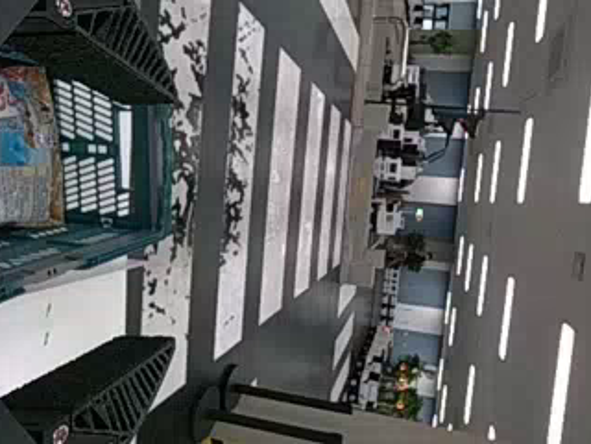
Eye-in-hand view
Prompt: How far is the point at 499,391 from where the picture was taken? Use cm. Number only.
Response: 574.5

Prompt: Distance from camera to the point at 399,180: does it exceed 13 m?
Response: Nope.

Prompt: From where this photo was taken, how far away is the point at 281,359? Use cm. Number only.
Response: 402.9

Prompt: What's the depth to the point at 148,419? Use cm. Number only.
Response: 203.9

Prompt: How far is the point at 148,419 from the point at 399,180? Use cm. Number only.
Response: 816.6

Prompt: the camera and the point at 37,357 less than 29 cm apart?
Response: Nope.

